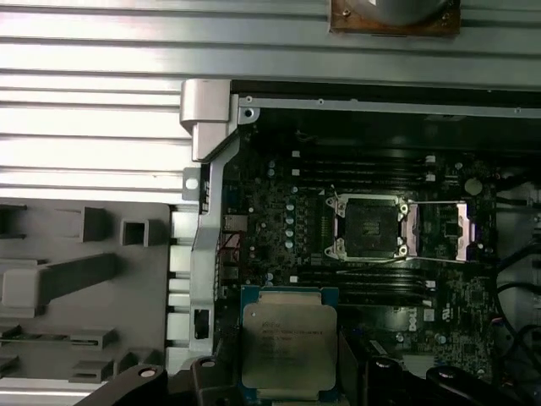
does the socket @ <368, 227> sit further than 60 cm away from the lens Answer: No
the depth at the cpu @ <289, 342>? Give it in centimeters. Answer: ~14.9 cm
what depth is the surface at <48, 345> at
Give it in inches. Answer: ~15.1 in
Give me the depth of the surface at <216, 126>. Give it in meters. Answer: ~0.232 m
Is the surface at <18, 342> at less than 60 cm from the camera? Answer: Yes
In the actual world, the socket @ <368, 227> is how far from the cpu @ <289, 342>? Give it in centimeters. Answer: ~25.0 cm
